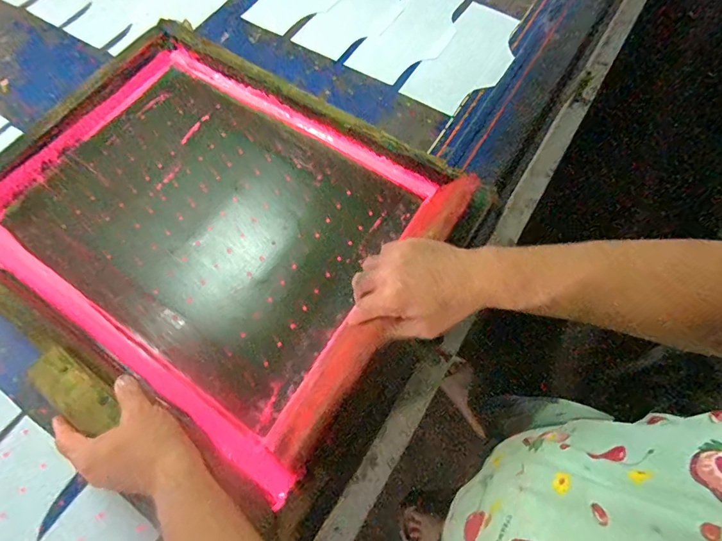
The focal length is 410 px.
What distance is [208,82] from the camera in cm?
73.3

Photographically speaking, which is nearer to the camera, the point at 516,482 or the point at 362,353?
the point at 516,482

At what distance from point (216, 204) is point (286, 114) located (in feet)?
0.658

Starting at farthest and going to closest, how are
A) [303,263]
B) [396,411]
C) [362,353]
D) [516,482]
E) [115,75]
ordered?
[115,75] → [303,263] → [396,411] → [362,353] → [516,482]

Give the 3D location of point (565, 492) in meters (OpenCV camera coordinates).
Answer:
(0.152, 0.165, 0.304)

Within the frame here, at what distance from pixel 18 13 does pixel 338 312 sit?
94.7cm

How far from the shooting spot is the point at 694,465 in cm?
24.0

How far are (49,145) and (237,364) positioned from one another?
0.498 m

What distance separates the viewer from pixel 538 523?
1.031 ft

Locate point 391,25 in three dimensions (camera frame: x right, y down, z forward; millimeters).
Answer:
(59, -477, 800)

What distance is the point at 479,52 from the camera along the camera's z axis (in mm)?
779

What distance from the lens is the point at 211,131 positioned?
689 mm

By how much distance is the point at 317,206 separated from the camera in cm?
62.7

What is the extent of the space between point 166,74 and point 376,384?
666mm

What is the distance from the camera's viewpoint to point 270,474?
46.4 cm

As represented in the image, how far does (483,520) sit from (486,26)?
823mm

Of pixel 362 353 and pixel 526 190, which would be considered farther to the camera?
pixel 526 190

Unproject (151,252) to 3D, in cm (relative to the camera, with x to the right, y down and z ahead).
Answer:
(-30.6, -2.6, 59.9)

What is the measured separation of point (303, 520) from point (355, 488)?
0.068 metres

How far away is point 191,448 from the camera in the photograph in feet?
1.355

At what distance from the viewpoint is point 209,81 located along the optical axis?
733 millimetres

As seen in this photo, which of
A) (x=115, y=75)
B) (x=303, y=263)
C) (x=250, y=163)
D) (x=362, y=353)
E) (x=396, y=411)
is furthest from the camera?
(x=115, y=75)

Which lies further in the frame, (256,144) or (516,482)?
(256,144)
